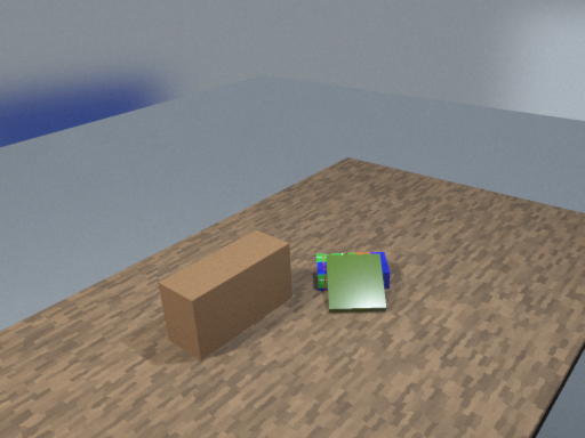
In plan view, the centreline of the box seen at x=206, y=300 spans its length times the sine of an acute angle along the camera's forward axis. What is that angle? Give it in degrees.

49 degrees

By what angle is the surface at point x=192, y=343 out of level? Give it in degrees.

90 degrees

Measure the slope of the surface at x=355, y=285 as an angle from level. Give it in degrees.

28 degrees

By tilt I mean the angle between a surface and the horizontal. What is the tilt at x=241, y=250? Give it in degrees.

0 degrees

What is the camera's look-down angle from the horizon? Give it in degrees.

27 degrees

